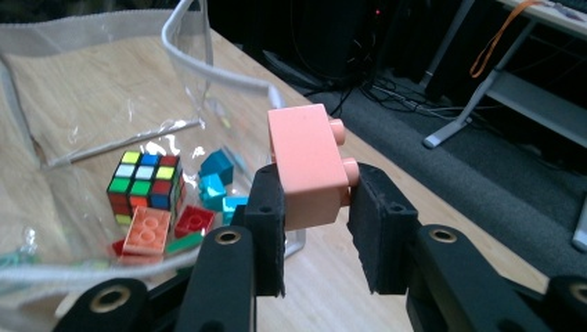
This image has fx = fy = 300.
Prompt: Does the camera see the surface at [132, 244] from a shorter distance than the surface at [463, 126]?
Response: Yes

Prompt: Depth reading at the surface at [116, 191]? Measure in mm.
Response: 273 mm

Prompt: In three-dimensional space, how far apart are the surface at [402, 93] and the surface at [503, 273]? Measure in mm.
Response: 1832 mm

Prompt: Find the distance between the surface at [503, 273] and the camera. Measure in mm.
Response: 367 mm

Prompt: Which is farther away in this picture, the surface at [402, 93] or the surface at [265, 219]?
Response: The surface at [402, 93]

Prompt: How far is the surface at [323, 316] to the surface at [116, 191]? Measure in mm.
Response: 226 mm

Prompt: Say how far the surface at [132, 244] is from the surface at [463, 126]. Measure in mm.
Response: 1989 mm

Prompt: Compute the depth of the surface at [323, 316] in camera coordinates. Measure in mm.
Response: 289 mm

